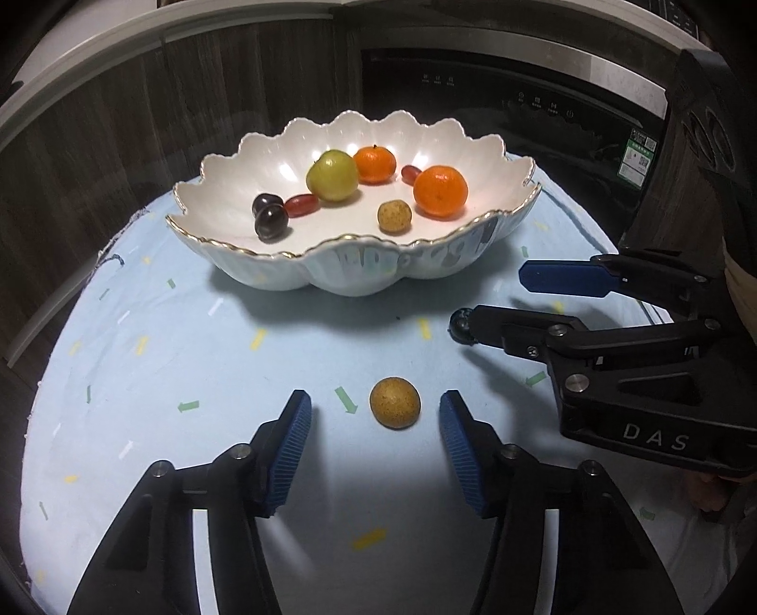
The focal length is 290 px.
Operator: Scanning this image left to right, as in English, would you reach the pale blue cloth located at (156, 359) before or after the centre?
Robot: before
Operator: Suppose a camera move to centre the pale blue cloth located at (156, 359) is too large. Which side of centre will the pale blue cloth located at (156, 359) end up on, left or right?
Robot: right
